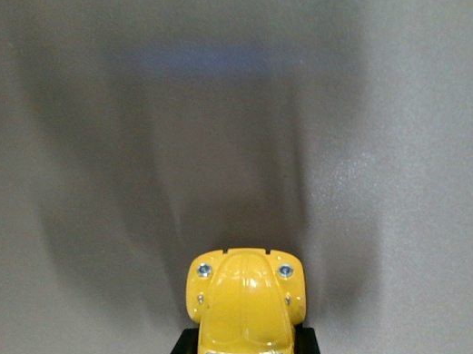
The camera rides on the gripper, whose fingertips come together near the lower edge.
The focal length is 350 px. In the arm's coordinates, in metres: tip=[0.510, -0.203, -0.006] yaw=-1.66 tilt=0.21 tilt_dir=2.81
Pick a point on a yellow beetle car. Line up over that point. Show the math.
Yellow beetle car: at (245, 292)
Spot straight below the gripper: (249, 344)
Gap right in the picture ~ 0.002 m
Gap up in the picture ~ 0.042 m
Picture right, in the arm's axes = (cos(yaw), sin(yaw)) = (cos(-1.66), sin(-1.66)) = (-0.089, -0.996)
Picture up, in the arm's axes = (-sin(yaw), cos(yaw)) = (0.996, -0.089)
Move = gap right * picture right + gap up * picture up = 0.002 * (-0.089, -0.996) + 0.042 * (0.996, -0.089) = (0.042, -0.006) m
New position = tip + move = (0.510, -0.203) + (0.042, -0.006) = (0.552, -0.209) m
Distance to move = sqrt(0.042**2 + (-0.006)**2) = 0.042 m
Lined up already (within 0.02 m)? 0.042 >= 0.02, so no
